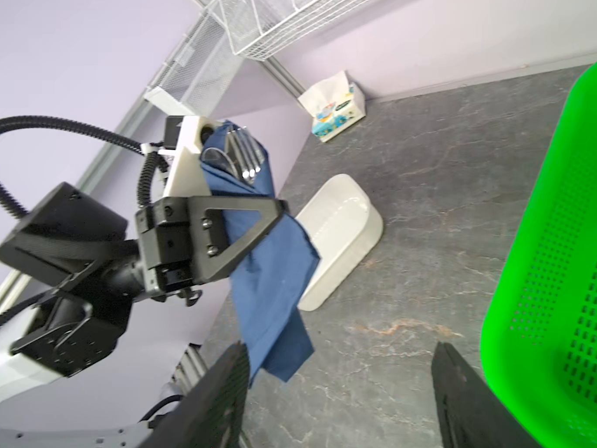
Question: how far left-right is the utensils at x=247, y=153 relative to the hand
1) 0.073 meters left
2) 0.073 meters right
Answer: 1) 0.073 meters left

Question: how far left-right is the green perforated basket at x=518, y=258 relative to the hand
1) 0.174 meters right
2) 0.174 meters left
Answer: 1) 0.174 meters right

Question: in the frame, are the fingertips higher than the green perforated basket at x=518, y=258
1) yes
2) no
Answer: 2) no

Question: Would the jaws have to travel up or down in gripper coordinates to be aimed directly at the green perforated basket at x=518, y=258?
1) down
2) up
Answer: 1) down

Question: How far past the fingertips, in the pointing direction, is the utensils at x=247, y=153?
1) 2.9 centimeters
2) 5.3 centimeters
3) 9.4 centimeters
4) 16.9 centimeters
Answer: 4) 16.9 centimeters

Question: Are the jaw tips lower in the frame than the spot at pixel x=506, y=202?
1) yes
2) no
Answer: 1) yes

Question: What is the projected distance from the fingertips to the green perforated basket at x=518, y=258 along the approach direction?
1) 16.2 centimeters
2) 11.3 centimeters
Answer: 1) 16.2 centimeters

